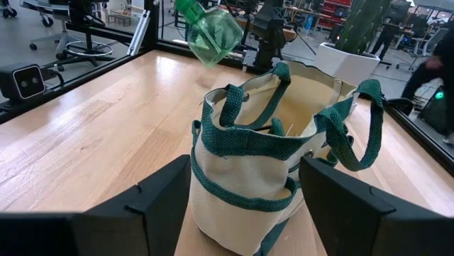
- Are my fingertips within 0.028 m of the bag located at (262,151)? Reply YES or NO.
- YES.
